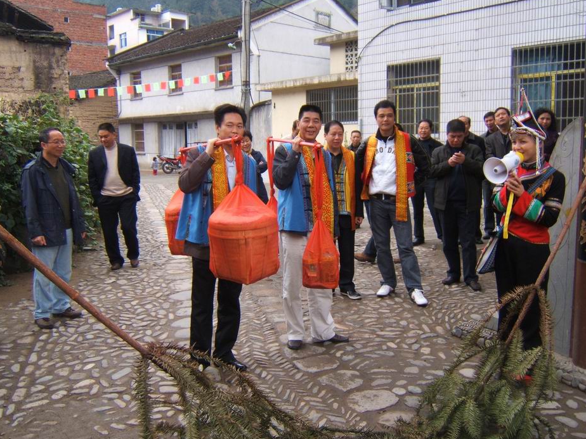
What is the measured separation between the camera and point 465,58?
444 inches

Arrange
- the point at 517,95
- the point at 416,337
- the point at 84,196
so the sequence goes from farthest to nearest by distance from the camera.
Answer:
the point at 517,95, the point at 84,196, the point at 416,337

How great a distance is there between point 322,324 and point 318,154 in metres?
1.39

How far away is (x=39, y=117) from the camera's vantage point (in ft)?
29.2

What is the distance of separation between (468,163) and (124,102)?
91.2 feet

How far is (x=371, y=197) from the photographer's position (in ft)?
19.3

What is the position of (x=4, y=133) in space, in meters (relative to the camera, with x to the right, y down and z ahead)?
(-3.61, -1.08, 6.95)

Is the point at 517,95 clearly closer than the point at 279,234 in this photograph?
No

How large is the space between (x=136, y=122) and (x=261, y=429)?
30618 millimetres

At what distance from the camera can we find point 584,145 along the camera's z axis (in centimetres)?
387

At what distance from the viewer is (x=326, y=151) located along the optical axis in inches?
188

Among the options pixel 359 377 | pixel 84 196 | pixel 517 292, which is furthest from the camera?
pixel 84 196

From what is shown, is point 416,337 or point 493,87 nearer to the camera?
point 416,337

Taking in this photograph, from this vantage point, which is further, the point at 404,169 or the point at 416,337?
the point at 404,169

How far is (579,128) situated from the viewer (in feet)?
13.7

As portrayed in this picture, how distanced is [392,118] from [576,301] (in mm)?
2482

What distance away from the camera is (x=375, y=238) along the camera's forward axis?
233 inches

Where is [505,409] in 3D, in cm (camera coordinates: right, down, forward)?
(111, 100, 297)

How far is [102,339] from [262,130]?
635 inches

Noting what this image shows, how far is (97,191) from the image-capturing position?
7.42 meters

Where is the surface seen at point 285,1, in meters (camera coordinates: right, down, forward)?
(-0.51, -13.98, 35.93)

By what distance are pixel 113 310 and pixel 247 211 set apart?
2896 mm

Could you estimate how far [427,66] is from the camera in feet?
39.6
